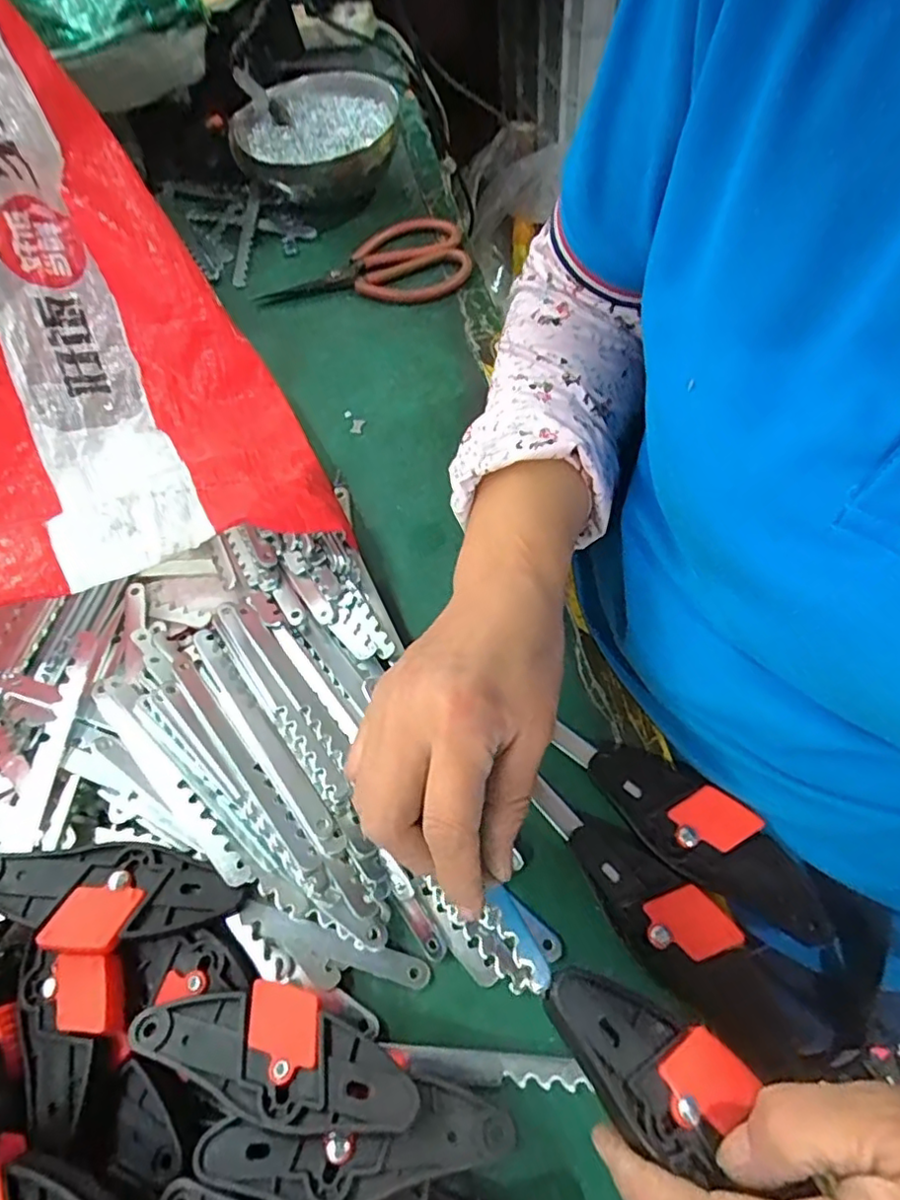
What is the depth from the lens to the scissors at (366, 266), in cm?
54.5
